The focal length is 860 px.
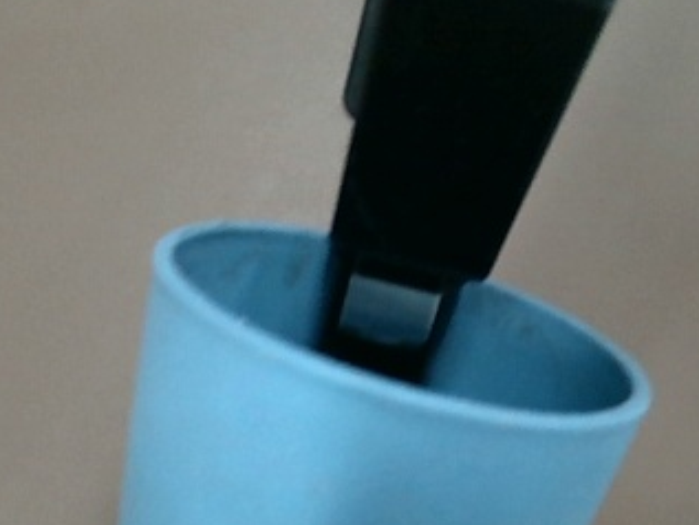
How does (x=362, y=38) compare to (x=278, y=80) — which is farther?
(x=278, y=80)

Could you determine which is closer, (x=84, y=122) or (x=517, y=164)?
(x=517, y=164)

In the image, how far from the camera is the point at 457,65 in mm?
149

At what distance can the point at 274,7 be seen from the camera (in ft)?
2.213

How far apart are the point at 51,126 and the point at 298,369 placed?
1.814ft

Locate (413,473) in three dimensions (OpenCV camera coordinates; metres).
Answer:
(0.009, 0.031, 0.123)

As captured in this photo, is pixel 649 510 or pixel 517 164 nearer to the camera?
pixel 517 164

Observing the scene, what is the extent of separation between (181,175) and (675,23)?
0.424 meters

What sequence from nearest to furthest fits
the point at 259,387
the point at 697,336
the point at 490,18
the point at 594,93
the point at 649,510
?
the point at 259,387 → the point at 490,18 → the point at 649,510 → the point at 697,336 → the point at 594,93

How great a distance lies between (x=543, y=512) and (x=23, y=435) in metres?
0.494

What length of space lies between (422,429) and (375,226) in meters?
0.057

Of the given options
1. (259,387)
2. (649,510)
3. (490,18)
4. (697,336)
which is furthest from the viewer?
(697,336)

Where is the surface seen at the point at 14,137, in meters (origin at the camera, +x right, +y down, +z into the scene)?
(-0.240, -0.088, 0.614)

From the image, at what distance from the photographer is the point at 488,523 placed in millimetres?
130

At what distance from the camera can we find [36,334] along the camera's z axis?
576 mm

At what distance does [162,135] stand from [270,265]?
477mm

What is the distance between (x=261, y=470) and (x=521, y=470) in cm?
4.0

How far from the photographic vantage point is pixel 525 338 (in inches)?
7.26

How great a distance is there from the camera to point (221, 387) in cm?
12.8

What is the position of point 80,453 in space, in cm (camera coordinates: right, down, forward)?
(-17.9, 12.7, 55.8)

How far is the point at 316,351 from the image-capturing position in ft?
0.617

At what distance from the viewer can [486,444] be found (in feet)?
0.408

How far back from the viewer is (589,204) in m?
0.664
